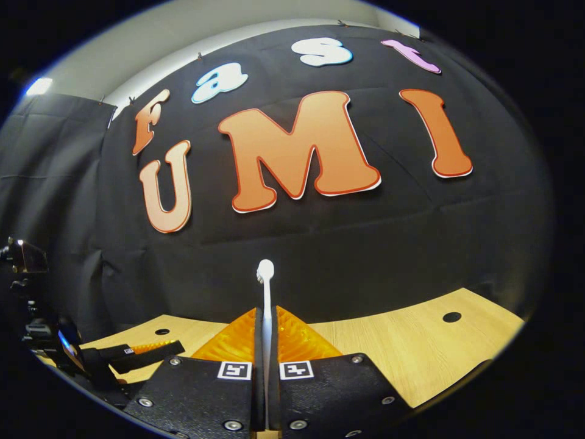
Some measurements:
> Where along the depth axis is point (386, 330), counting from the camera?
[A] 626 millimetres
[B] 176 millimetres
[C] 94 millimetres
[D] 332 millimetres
[D]
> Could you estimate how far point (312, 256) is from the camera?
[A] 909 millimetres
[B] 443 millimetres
[B]
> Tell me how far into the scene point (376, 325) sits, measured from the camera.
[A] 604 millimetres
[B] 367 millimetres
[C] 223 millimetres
[B]
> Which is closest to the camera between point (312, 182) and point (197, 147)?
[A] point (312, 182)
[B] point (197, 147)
[A]
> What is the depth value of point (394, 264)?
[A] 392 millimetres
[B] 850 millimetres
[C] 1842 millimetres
[A]
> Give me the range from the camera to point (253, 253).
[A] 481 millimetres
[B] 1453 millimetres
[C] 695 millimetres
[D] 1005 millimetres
[A]
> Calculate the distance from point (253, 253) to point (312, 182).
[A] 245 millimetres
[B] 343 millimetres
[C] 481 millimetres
[A]
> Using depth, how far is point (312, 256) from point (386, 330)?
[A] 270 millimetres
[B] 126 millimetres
[A]
